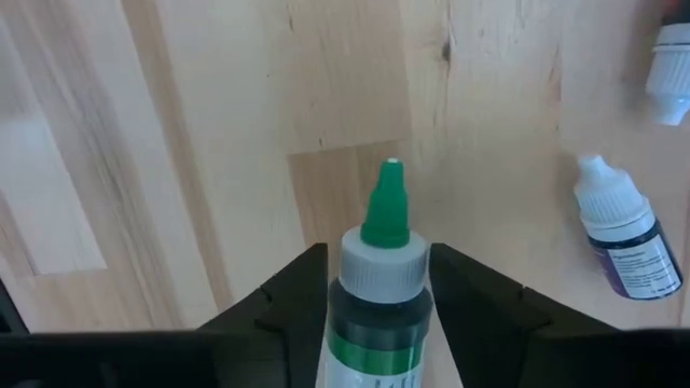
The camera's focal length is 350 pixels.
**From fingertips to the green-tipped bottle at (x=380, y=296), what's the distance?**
1.6 cm

